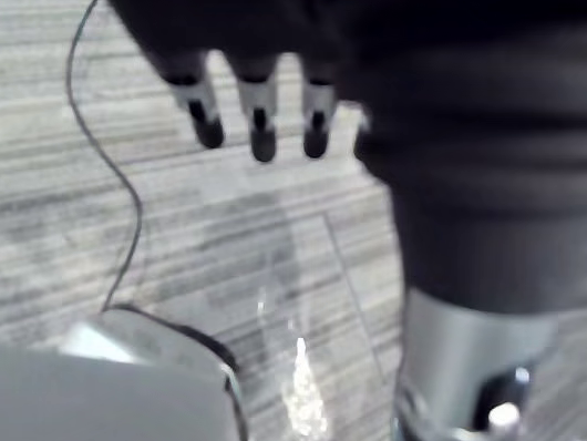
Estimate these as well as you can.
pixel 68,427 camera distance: 4.6 in
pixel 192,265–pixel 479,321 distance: 17.2 in
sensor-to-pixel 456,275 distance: 3.3 in
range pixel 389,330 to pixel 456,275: 21.2 in
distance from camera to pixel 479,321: 3.6 in
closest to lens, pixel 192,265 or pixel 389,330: pixel 192,265
